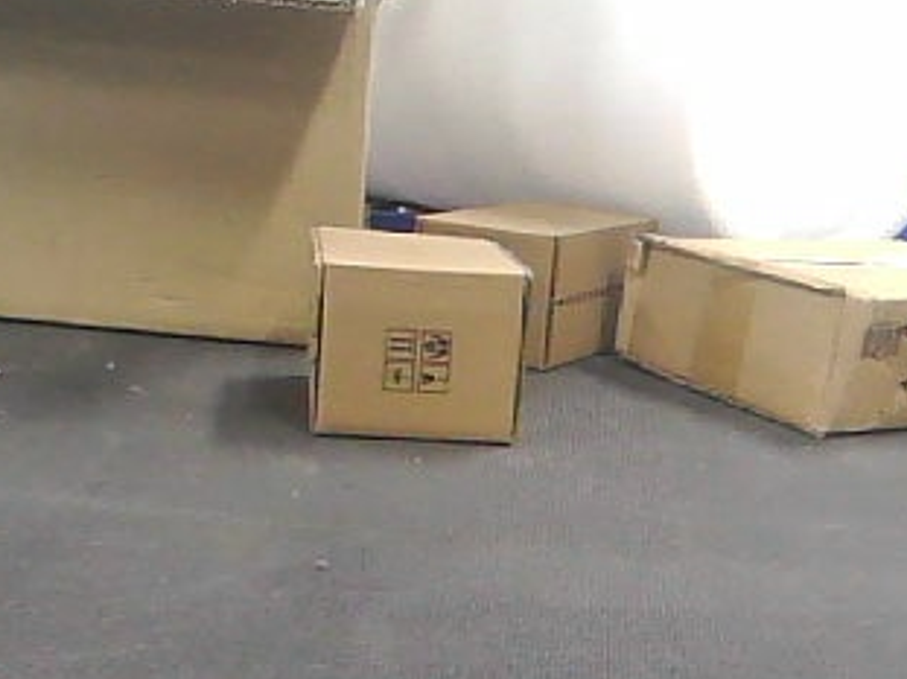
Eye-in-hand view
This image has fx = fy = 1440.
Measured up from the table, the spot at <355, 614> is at 0.0 in.
